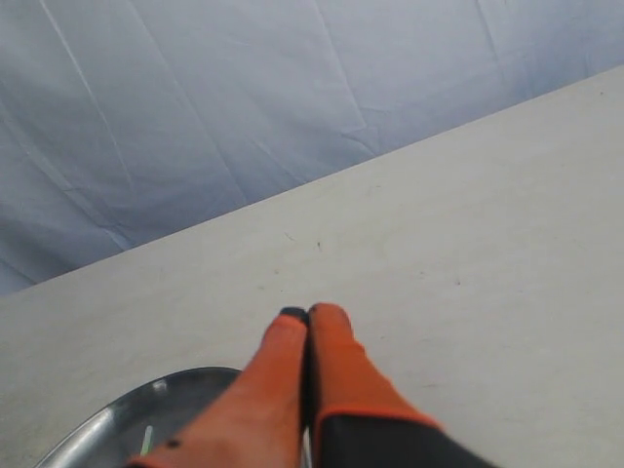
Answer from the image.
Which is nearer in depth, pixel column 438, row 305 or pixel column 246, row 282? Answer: Pixel column 438, row 305
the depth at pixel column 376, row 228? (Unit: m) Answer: Approx. 0.506 meters
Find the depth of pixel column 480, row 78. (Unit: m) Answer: Approx. 0.708 meters
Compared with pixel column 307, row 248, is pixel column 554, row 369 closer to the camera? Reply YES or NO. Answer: YES
